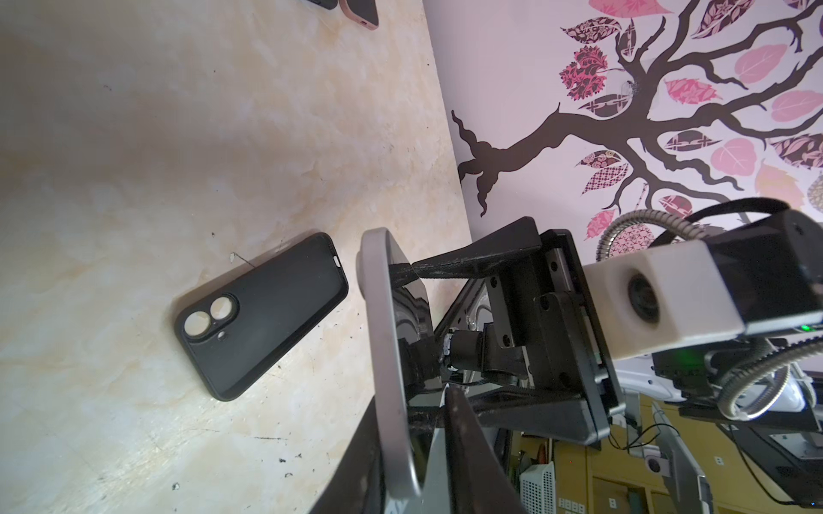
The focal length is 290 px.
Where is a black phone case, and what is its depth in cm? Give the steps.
Pixel: (292, 290)
Edges: (245, 273), (290, 349)
Size in pixels = √((290 − 245)² + (349 − 273)²) = 88 px
Actual size ≈ 7.4 cm
Depth = focal length × actual size ÷ size in pixels = 290 × 7.4 ÷ 88 = 24.4 cm
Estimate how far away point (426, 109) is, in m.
0.55
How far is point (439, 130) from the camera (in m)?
0.59
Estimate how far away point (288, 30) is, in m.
0.29
